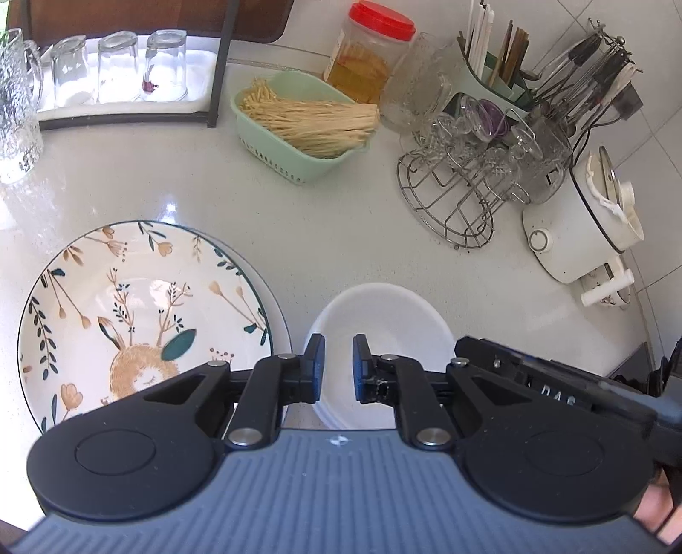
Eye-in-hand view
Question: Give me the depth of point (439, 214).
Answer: 40.1 cm

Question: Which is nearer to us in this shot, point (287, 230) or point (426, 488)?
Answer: point (426, 488)

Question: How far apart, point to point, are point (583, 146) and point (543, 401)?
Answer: 91.2 cm

